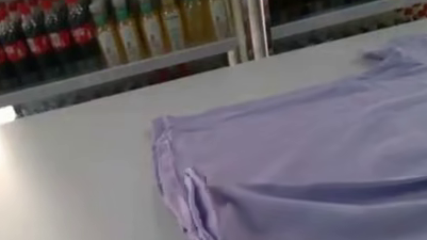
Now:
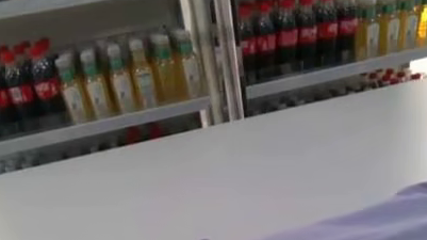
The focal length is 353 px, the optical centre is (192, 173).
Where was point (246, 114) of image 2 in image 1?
[271, 53]
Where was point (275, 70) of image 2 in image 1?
[303, 9]
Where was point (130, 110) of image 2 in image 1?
[160, 53]
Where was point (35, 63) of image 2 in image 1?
[71, 9]
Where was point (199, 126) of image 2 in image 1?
[226, 65]
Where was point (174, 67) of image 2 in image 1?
[201, 9]
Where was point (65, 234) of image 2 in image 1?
[107, 152]
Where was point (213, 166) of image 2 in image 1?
[227, 100]
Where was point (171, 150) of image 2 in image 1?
[193, 88]
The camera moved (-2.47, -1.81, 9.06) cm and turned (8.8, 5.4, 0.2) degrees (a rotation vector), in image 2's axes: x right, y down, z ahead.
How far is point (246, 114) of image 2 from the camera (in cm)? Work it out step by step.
In image 1: (271, 53)
Lens distortion: small
With the camera's turn undone = (271, 53) rotated by (-8.8, -5.4, -0.2) degrees = (234, 112)
Shift in x = 234 - 246 = -12 px
Pixels from centre = 234 - 192 = 42 px
Depth = (focal length · move right - pixels from centre · move ahead) / shift = (353 · (-2.47) - 42 · 9.06) / (-12) = (-871.91 - 380.52) / (-12) = -1252.43 / (-12) = 104.4 cm
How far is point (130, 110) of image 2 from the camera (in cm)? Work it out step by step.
In image 1: (160, 53)
Lens distortion: small
With the camera's turn undone = (160, 53) rotated by (-8.8, -5.4, -0.2) degrees = (128, 110)
Shift in x = 128 - 130 = -2 px, too small to triangulate
Depth by eye ≈ 107.5 cm
